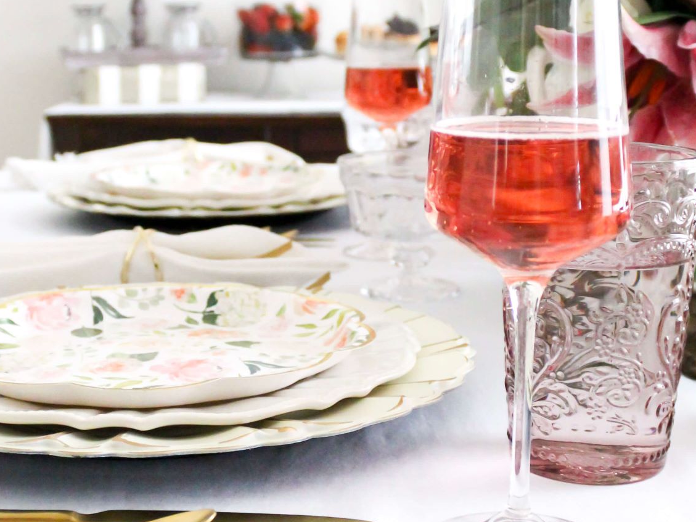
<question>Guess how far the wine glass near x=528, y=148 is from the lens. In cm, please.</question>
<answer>66.1 cm</answer>
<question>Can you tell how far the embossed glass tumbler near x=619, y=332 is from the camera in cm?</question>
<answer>75.4 cm</answer>
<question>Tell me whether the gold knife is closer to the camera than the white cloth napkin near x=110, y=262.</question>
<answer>yes</answer>
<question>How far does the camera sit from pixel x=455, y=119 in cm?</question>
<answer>67.0 cm</answer>
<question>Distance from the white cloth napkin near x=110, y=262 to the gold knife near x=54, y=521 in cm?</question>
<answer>32.9 cm</answer>
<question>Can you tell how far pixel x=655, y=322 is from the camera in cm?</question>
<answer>75.3 cm</answer>
